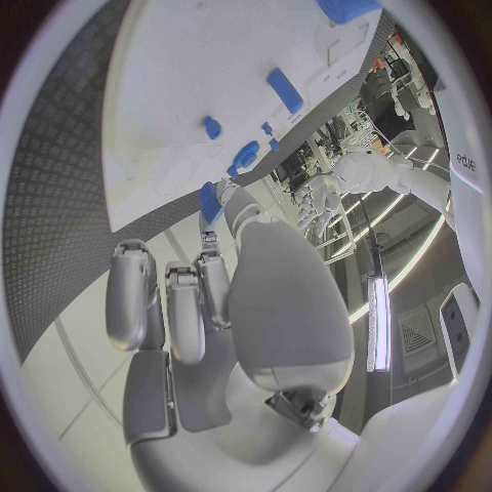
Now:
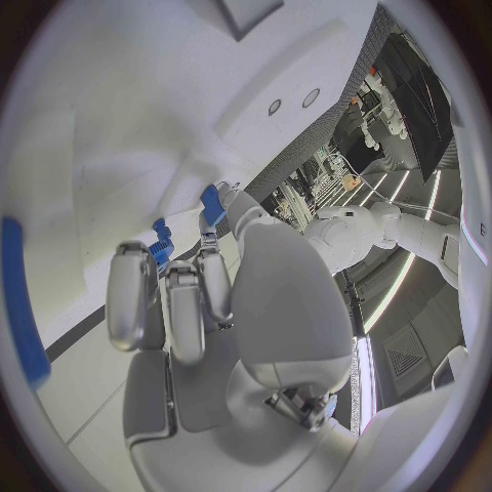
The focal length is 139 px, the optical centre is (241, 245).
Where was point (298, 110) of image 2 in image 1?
[334, 78]
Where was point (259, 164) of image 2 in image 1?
[310, 106]
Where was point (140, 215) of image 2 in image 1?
[267, 111]
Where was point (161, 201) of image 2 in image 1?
[275, 108]
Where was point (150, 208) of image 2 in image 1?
[271, 109]
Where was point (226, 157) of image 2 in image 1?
[301, 96]
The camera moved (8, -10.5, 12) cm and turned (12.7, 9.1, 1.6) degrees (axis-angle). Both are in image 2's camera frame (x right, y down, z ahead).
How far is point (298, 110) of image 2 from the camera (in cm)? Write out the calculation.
In image 1: (334, 78)
Lens distortion: too large to triangulate
Estimated depth ≈ 10.6 cm
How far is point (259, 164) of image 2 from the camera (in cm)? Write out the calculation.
In image 1: (310, 106)
Lens distortion: too large to triangulate
Estimated depth ≈ 17.9 cm
